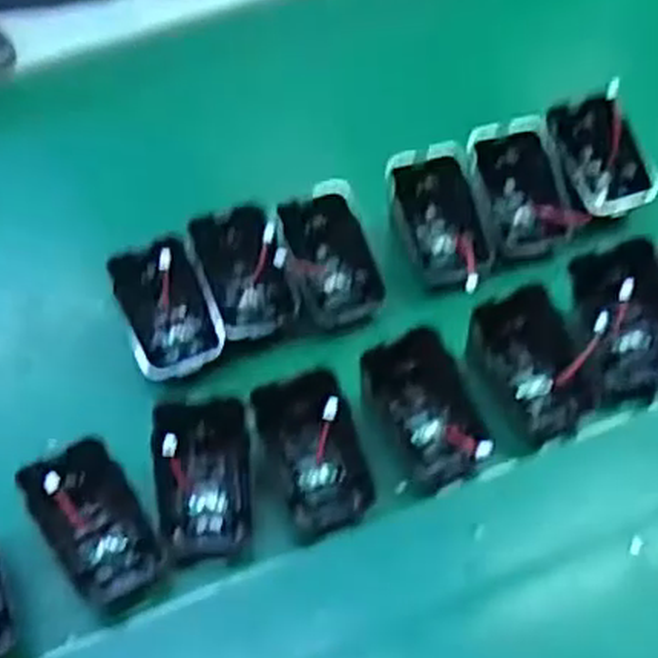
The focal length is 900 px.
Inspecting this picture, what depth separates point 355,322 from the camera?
492 millimetres

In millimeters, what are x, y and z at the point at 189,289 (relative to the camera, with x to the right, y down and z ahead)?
(-72, -18, 467)

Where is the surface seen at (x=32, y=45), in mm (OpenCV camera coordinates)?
(-197, -183, 628)

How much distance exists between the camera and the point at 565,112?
538 mm

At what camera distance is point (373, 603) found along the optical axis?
1.251 feet

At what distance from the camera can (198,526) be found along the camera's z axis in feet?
1.307

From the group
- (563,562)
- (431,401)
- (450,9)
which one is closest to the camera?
(563,562)

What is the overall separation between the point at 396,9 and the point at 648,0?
0.235 metres

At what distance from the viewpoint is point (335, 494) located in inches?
16.19

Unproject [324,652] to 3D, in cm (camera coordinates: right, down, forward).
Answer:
(-0.2, 14.0, 37.0)

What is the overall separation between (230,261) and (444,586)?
0.669 ft

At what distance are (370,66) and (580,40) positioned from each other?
0.667ft

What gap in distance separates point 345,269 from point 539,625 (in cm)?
20.8

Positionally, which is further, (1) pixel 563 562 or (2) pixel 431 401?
(2) pixel 431 401

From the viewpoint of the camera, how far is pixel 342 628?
37.6cm

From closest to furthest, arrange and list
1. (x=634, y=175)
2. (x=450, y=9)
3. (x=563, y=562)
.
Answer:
(x=563, y=562) → (x=634, y=175) → (x=450, y=9)

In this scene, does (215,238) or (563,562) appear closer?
(563,562)

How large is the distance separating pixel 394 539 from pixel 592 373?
5.05 inches

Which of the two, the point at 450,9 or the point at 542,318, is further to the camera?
the point at 450,9

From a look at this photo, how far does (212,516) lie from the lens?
15.63 inches

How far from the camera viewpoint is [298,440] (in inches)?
16.55

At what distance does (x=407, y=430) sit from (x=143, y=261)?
15.9 centimetres

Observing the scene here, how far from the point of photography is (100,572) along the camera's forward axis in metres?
0.379
